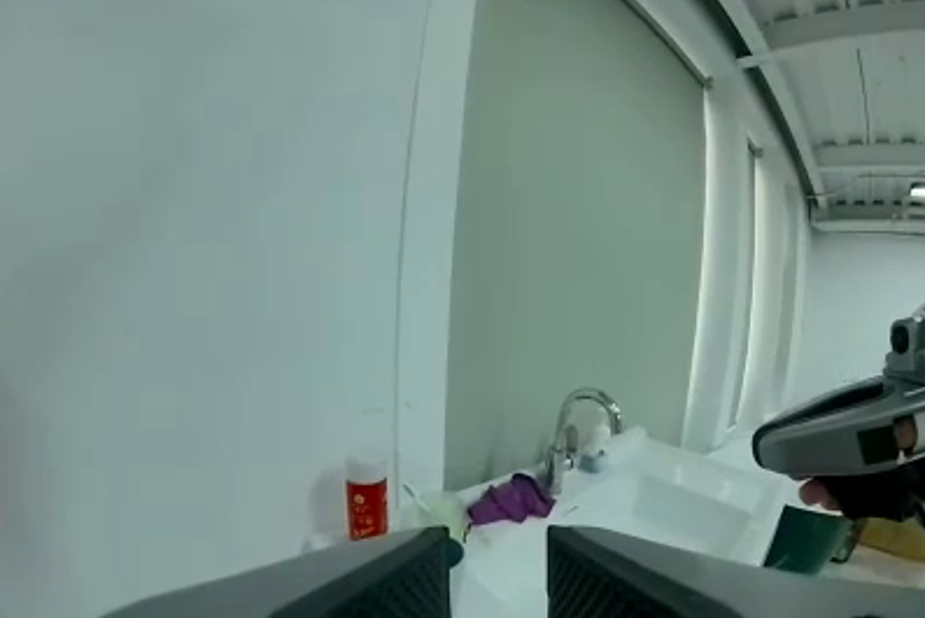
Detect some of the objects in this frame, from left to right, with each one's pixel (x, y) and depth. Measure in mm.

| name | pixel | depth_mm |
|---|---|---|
| red bottle | [366, 497] | 436 |
| purple cloth | [520, 497] | 669 |
| silver faucet | [560, 458] | 746 |

